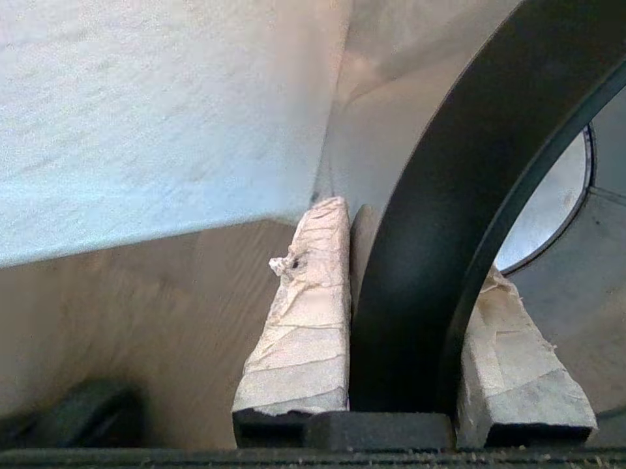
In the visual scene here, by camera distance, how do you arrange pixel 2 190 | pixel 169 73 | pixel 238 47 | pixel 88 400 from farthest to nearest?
pixel 88 400, pixel 238 47, pixel 169 73, pixel 2 190

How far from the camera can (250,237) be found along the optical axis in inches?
21.05

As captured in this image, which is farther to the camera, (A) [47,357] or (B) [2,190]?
(A) [47,357]

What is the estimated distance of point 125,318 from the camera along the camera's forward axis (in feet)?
1.975

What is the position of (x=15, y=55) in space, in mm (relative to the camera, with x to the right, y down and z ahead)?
(-110, -67, 165)

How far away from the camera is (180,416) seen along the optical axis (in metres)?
0.598

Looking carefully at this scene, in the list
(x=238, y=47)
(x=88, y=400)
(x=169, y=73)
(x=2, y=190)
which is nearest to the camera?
(x=2, y=190)

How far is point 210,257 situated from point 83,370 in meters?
0.275

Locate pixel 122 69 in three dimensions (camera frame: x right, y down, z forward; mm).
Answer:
(-92, -80, 211)

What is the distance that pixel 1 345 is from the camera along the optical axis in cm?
67.8

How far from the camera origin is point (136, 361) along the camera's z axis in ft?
1.986

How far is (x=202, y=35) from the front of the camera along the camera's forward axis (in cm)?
25.9

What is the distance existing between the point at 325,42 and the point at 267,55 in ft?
0.402

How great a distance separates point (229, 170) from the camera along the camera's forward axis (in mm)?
326

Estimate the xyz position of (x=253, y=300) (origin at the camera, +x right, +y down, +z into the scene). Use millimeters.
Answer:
(-74, 84, 543)

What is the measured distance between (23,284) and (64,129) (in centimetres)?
56.9

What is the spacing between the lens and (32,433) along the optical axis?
0.510 meters

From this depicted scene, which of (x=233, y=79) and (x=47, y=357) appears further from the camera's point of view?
(x=47, y=357)

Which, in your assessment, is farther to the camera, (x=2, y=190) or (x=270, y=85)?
(x=270, y=85)

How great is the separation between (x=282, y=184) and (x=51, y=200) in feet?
0.803

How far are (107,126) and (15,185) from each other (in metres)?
0.050

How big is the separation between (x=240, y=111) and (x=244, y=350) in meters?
0.340

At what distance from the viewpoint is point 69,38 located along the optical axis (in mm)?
183
